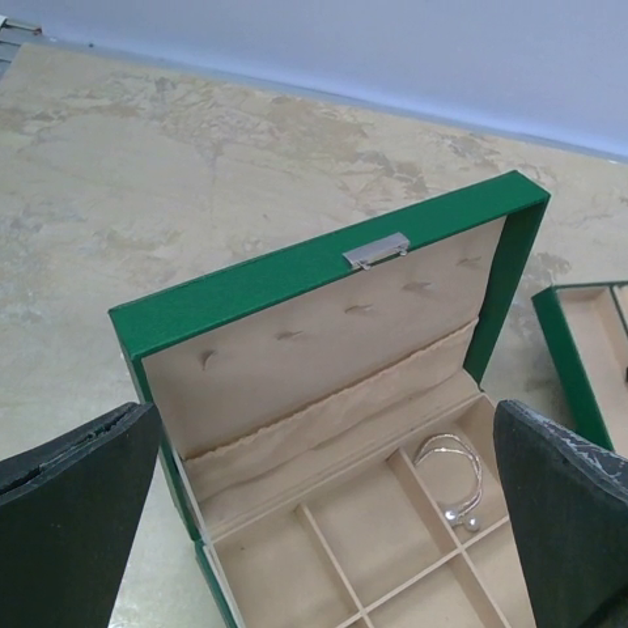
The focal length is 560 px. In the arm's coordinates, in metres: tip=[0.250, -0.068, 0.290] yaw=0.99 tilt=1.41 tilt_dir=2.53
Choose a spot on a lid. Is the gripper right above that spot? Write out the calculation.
Lid: at (254, 339)
Where the gripper would land: (257, 578)
Offset right in the image ~ -0.020 m
Offset up in the image ~ 0.079 m
Image right, in the arm's axes = (cos(yaw), sin(yaw)) = (cos(0.99), sin(0.99)) = (0.549, 0.836)
Image up, in the arm's axes = (-sin(yaw), cos(yaw)) = (-0.836, 0.549)
Move = offset right * image right + offset up * image up = -0.020 * (0.549, 0.836) + 0.079 * (-0.836, 0.549) = (-0.077, 0.027) m
New position = tip + move = (0.250, -0.068) + (-0.077, 0.027) = (0.173, -0.041) m
Distance to move = sqrt((-0.077)**2 + 0.027**2) = 0.082 m
Lined up (within 0.02 m)? 0.082 >= 0.02, so no
